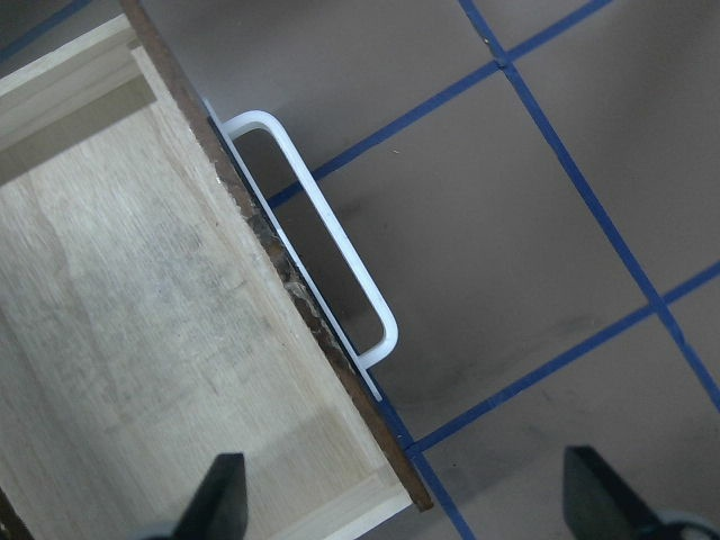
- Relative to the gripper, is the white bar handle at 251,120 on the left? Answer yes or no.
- Yes.
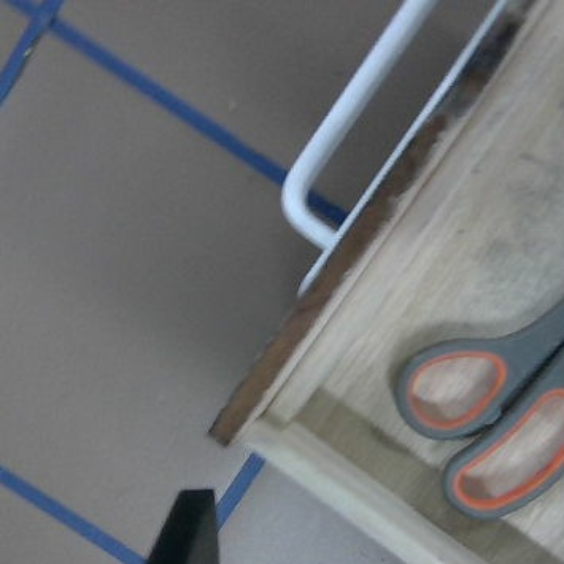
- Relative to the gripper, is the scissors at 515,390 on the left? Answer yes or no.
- No.
